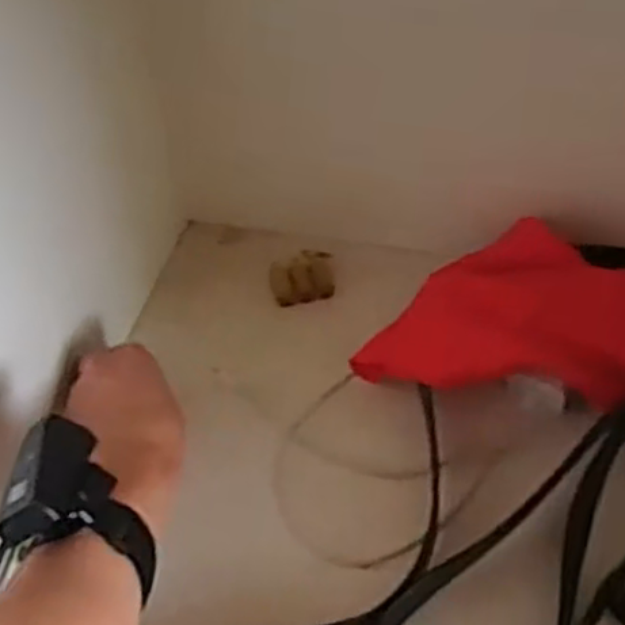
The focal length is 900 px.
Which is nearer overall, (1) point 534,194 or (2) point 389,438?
(2) point 389,438

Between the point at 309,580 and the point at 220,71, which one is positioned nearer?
the point at 309,580

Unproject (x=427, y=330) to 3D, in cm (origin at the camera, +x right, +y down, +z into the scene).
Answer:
(8.2, 1.2, 64.2)

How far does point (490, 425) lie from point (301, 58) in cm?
30.9

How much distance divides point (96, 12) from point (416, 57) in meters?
0.264

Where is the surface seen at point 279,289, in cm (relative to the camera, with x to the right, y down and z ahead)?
(-2.6, -1.9, 72.4)

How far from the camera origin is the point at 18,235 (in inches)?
22.20

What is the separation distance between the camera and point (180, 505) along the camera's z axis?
57.5 centimetres

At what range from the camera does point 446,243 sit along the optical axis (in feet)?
2.566

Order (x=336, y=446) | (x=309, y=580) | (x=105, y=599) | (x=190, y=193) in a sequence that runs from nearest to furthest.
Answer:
(x=105, y=599) → (x=309, y=580) → (x=336, y=446) → (x=190, y=193)

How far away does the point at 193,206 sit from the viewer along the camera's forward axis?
0.706 meters

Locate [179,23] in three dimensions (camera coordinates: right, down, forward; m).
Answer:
(-0.093, -0.203, 0.626)

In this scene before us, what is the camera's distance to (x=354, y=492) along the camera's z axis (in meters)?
0.616

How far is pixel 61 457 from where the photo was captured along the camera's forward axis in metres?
0.460

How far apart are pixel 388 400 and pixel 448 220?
0.629 feet

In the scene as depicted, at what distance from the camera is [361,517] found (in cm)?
60.4

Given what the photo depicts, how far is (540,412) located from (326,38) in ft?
1.057

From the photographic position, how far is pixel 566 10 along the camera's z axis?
0.697 metres

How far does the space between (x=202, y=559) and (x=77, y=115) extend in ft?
0.965

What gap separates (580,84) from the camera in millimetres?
721

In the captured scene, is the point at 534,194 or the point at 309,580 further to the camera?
the point at 534,194

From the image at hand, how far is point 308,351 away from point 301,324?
0.028 m

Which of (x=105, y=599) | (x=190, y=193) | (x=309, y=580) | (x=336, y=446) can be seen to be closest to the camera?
(x=105, y=599)
